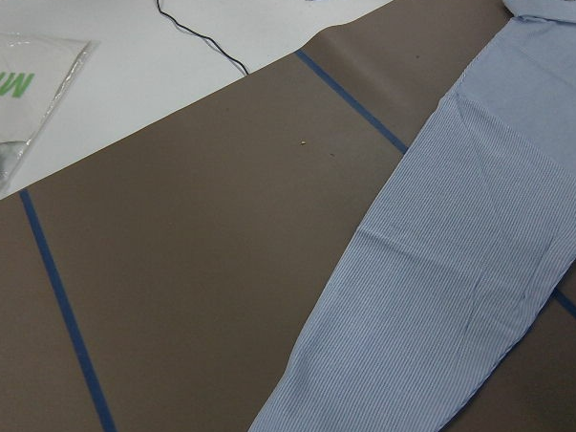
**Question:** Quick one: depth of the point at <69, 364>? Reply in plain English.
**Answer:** The point at <69, 364> has a depth from the camera of 417mm.

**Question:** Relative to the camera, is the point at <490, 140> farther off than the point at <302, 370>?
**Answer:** yes

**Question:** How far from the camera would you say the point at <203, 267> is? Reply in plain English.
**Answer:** Looking through the camera, the point at <203, 267> is about 460mm away.

